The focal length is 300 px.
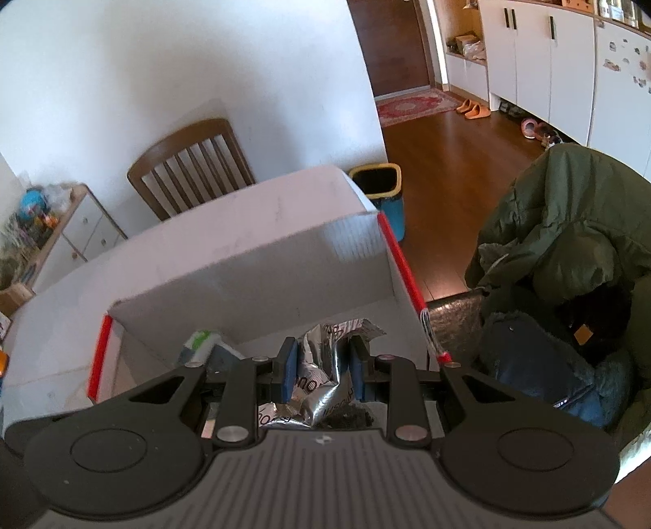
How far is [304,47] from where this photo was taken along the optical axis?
877mm

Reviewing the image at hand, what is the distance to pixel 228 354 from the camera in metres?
0.267

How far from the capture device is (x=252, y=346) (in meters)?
0.304

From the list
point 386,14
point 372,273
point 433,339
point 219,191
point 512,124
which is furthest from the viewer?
point 386,14

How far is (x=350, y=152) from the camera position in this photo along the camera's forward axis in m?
1.229

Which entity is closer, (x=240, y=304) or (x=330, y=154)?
(x=240, y=304)

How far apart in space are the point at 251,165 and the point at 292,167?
0.570 feet

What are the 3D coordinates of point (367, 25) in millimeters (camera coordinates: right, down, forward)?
(382, -2105, 1947)

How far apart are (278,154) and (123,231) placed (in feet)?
2.762

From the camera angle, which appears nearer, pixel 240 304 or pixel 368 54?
pixel 240 304

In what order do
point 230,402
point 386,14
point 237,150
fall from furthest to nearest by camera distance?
point 386,14 > point 237,150 > point 230,402

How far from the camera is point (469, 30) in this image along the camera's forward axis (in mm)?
1798

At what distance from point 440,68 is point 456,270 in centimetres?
216.0

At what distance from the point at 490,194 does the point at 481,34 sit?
62.62 inches

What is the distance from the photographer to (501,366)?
0.371 m

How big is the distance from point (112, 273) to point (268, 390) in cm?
56.7

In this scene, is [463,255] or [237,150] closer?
[237,150]

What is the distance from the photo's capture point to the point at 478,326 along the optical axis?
0.521 meters

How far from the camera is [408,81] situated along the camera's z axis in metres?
2.391

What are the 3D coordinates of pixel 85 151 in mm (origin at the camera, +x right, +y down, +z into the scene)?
(-1008, -507, 921)

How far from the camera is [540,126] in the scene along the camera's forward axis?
1472 millimetres

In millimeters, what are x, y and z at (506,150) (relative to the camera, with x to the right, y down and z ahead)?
(1171, -769, 1571)

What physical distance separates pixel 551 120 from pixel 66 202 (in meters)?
2.625
